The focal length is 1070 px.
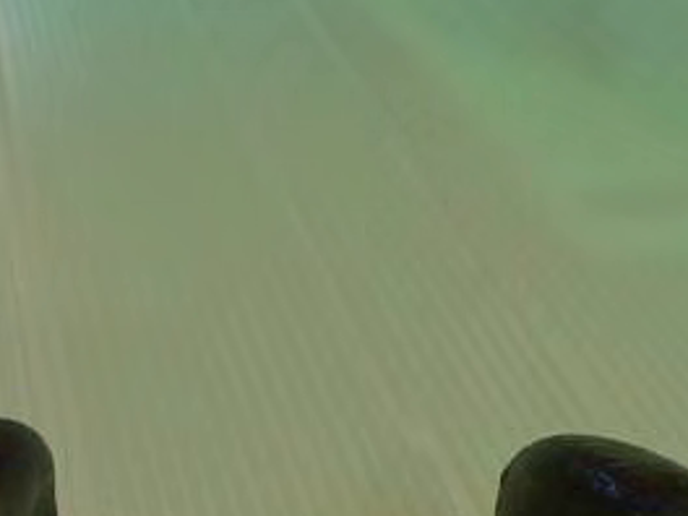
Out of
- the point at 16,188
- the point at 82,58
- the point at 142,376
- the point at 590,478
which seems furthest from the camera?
the point at 82,58

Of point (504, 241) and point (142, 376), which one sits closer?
point (142, 376)

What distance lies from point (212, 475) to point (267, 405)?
0.056ft

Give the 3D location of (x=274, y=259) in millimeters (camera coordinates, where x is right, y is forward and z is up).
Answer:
(-12, 183, 0)

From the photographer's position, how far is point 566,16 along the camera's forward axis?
288 millimetres

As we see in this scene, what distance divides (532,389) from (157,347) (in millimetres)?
58

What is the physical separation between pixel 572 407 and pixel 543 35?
0.451 ft

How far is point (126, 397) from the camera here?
0.493ft

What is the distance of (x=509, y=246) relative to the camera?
19.8cm

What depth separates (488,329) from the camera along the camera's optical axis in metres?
0.176

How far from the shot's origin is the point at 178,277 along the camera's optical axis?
0.176 meters

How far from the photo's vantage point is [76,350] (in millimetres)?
157

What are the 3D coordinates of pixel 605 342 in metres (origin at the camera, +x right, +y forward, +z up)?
(0.042, 0.179, -0.014)

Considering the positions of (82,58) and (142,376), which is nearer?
(142,376)

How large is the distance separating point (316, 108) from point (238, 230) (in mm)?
51

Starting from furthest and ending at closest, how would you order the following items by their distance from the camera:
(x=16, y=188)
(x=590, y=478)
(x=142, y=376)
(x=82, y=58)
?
(x=82, y=58)
(x=16, y=188)
(x=142, y=376)
(x=590, y=478)

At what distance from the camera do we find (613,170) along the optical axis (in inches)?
8.89

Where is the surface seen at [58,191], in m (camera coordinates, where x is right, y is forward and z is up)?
(-0.052, 0.192, 0.012)

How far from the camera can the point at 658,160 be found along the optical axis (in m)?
0.232

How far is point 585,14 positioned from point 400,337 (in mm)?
151

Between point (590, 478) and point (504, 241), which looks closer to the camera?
point (590, 478)

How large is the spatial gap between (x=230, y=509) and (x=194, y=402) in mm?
21

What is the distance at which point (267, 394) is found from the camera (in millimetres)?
155
